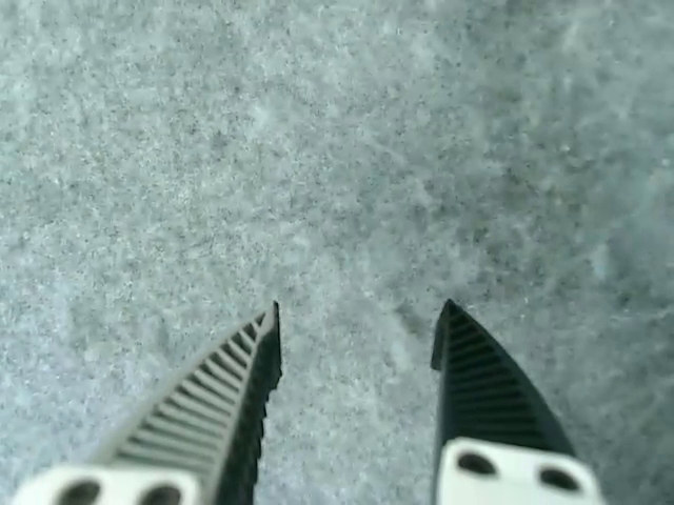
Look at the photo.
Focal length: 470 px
Compared with the spot at (490, 308), the spot at (41, 253) is farther from the lens by 1.0 inches.
The spot at (512, 328) appears at a camera distance of 6.4 inches.
From where the picture was taken, the spot at (372, 158) is about 6.5 inches away.
In camera coordinates, the spot at (345, 80) has a depth of 6.5 inches.
The spot at (567, 242) sits 6.2 inches from the camera.
The depth of the spot at (326, 461) is 6.9 inches.
